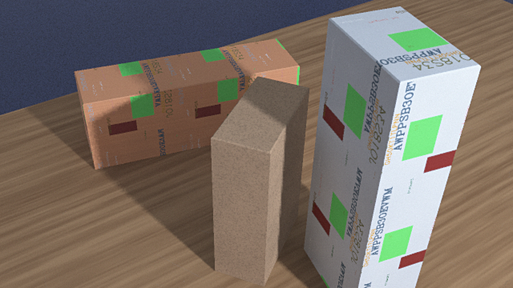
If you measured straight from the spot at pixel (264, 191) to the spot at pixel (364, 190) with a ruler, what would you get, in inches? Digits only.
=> 2.5
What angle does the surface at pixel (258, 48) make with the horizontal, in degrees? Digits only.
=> 0
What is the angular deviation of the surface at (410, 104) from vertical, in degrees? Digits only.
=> 0
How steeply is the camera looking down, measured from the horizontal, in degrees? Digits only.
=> 38
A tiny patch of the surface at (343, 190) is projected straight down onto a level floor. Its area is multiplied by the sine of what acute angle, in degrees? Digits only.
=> 0
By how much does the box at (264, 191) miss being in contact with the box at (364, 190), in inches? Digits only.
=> 0.6
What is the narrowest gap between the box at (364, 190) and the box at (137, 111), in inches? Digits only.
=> 5.8
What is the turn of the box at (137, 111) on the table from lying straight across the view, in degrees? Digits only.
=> 21
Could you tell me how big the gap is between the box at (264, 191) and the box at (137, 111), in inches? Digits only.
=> 3.4
